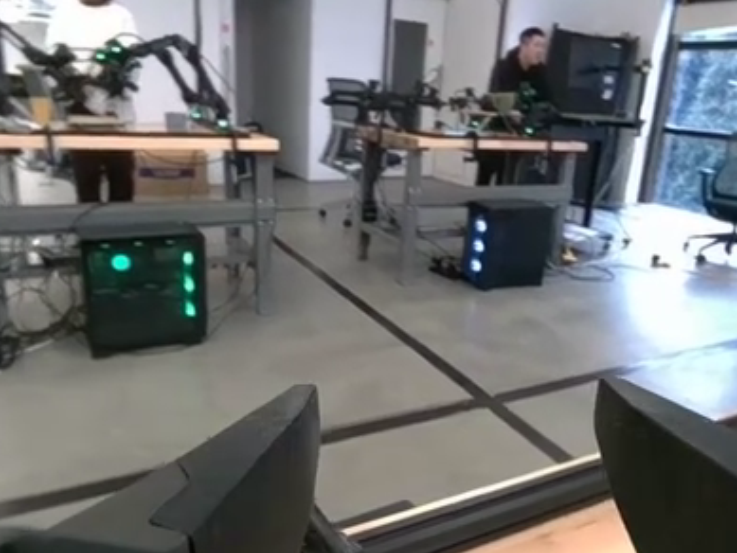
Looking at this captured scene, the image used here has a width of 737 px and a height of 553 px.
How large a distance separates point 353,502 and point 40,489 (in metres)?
0.869

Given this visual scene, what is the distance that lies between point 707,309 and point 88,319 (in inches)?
124.06

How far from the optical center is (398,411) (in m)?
2.168

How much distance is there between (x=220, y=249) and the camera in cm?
333.6

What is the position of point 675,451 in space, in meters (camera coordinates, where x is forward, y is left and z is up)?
(0.077, -0.040, -0.023)

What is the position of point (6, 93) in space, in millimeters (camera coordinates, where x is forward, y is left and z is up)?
(2570, 1462, 738)

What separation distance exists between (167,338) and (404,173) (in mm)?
1564

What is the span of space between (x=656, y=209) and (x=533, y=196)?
2.702m

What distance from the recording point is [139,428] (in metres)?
2.023

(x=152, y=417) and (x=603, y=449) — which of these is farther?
(x=152, y=417)

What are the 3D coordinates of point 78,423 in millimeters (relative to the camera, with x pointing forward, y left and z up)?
(2048, 956, -487)

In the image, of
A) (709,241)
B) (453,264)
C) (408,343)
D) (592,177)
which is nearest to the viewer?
(408,343)

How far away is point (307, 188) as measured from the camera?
5758 mm

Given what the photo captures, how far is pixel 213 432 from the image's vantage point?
202.3 centimetres

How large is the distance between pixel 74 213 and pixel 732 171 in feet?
13.726

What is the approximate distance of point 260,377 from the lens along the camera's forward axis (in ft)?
7.850

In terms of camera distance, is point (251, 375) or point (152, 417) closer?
point (152, 417)

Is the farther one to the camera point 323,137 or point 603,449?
point 323,137

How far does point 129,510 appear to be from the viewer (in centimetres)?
6.3

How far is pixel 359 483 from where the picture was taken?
1.762m

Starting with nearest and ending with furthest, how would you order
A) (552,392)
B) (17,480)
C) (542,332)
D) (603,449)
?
1. (603,449)
2. (17,480)
3. (552,392)
4. (542,332)

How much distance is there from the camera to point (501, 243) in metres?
3.386

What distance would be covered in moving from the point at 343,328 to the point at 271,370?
517mm
